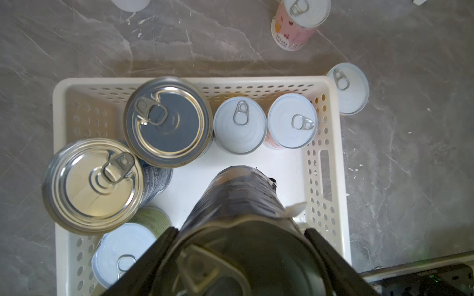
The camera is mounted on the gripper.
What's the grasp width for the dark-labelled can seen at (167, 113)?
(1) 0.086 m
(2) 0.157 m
1
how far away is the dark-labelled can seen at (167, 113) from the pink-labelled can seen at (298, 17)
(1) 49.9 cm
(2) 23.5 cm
2
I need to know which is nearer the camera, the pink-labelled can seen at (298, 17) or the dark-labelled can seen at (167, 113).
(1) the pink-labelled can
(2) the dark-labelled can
2
